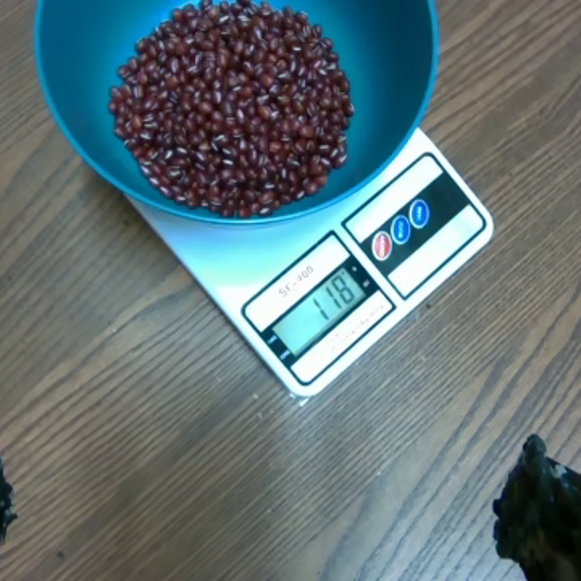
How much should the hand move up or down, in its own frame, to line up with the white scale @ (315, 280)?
down by 0.047 meters
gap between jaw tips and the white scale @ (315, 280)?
approximately 0.196 meters
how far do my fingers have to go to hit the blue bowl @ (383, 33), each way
right by 0.057 meters; up by 0.073 meters; forward by 0.208 meters
